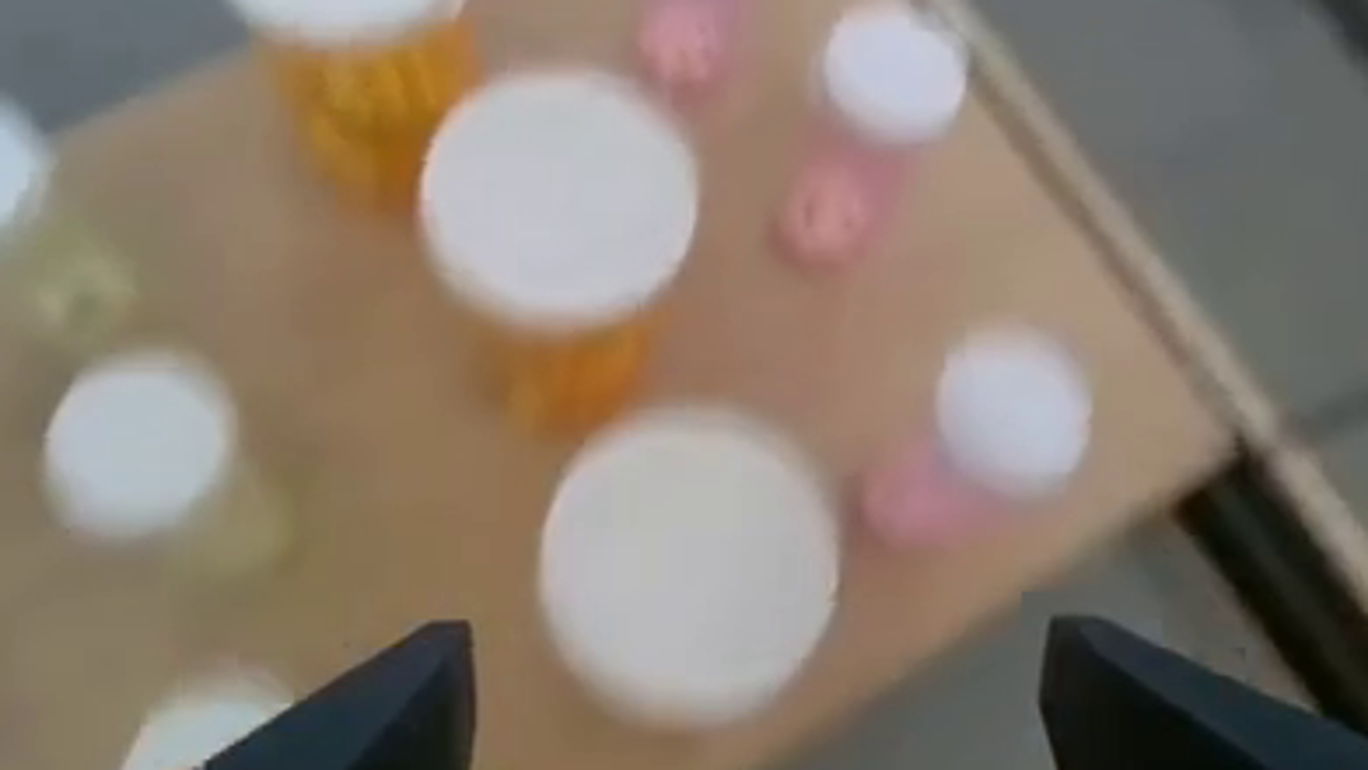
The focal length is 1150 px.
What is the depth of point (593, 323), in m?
0.180
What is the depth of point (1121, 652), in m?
0.098
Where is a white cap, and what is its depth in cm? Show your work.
Pixel: (690, 547)
Edges: (689, 407), (689, 726)
Size in the image = 726 - 407 = 319 px
Actual size ≈ 4.9 cm
Depth = focal length · actual size / size in the image = 1150 · 4.9 / 319 = 17.7 cm
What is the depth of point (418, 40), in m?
0.196
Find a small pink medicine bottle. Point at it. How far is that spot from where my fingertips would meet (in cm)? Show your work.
Where the fingertips would meet: pixel (779, 690), depth ≈ 10.9 cm
Small pink medicine bottle: pixel (991, 460), depth ≈ 18.5 cm
Ahead = object depth - fingertip depth = 18.5 - 10.9 = 7.6 cm
Right of the fingertips ≈ 4.2 cm
Down from the fingertips ≈ -2.4 cm
Distance = √(ahead² + right² + down²) = √(7.6² + 4.2² + (-2.4)²) = 9.0 cm
